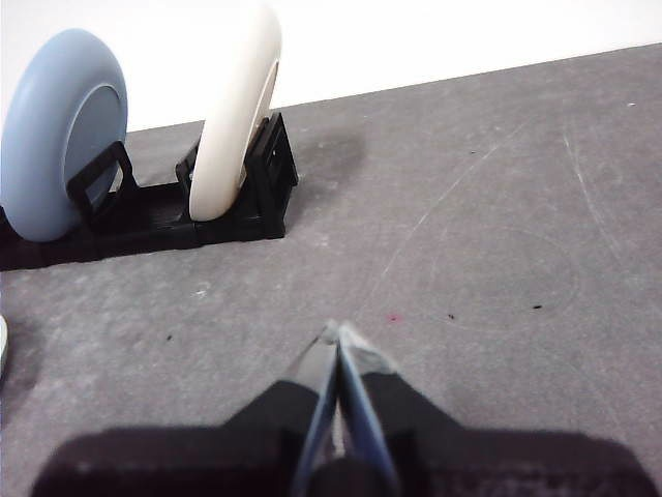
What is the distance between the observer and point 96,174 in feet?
1.49

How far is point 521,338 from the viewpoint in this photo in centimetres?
27.6

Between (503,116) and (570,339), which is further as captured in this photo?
(503,116)

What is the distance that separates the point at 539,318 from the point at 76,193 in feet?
1.29

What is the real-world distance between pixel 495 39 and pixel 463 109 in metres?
0.17

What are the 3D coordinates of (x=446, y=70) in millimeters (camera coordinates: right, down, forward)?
(166, -273, 725)

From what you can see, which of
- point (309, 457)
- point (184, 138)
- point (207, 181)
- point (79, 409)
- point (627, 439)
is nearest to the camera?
point (309, 457)

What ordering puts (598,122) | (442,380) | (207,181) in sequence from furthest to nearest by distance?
(598,122) → (207,181) → (442,380)

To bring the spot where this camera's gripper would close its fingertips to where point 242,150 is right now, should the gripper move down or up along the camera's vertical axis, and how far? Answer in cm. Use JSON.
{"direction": "up", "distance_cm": 10.0}

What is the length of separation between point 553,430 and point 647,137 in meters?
0.35

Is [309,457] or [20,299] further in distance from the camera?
[20,299]

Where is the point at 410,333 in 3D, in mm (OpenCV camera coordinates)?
(45, 55, 297)

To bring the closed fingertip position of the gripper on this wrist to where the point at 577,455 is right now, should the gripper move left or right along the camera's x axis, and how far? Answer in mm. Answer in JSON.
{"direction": "right", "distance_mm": 28}

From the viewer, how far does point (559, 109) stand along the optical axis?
547 mm

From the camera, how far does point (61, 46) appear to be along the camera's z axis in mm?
372

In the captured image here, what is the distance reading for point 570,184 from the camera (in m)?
0.41

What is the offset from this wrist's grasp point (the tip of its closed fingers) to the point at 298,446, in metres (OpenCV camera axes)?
(-0.006, 0.005, -0.062)

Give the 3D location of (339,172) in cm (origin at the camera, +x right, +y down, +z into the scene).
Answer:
(0.1, -8.4, 51.9)

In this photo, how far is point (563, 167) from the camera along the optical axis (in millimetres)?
433

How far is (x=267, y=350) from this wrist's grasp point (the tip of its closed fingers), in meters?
0.18

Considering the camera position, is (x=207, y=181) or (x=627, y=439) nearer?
(x=627, y=439)

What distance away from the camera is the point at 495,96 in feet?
2.05

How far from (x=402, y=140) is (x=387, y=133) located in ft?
0.12

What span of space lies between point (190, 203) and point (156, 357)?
126 mm

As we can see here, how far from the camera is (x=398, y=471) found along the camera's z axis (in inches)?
2.62

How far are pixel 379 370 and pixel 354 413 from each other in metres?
0.01

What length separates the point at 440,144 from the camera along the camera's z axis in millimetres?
531
